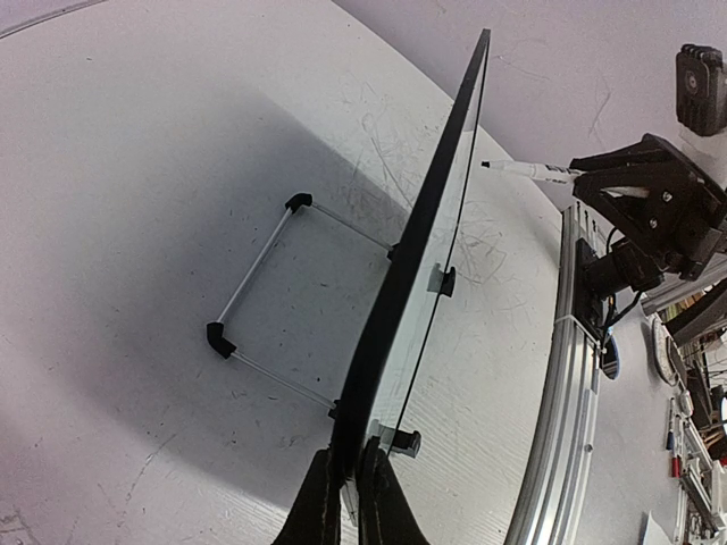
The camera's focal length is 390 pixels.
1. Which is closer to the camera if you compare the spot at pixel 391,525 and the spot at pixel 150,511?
The spot at pixel 391,525
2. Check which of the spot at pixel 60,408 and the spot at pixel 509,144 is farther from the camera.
The spot at pixel 509,144
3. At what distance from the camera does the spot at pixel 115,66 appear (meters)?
0.30 m
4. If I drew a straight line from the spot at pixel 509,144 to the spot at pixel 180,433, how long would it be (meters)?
0.67 m
